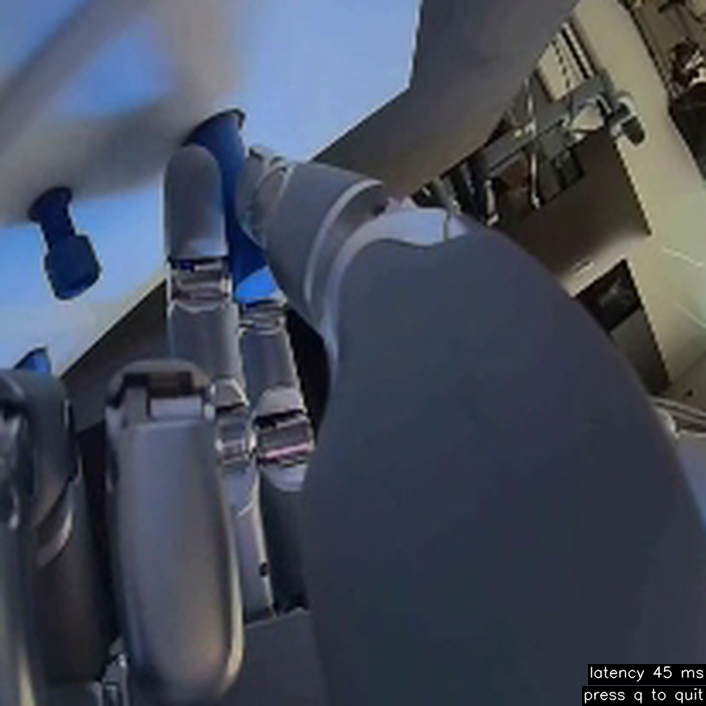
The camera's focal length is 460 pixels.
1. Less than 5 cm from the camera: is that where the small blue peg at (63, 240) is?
No.
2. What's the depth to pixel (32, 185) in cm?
8.8 cm.
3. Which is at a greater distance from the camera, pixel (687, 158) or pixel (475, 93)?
Pixel (687, 158).
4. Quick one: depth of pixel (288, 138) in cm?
17.6 cm.
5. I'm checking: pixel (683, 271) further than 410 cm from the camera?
No.
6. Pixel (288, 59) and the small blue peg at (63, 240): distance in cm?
7.6 cm.
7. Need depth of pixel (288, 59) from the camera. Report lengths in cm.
12.6 cm.
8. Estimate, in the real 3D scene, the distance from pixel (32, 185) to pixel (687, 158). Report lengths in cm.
358.5 cm.
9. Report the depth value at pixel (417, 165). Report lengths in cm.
43.8 cm.
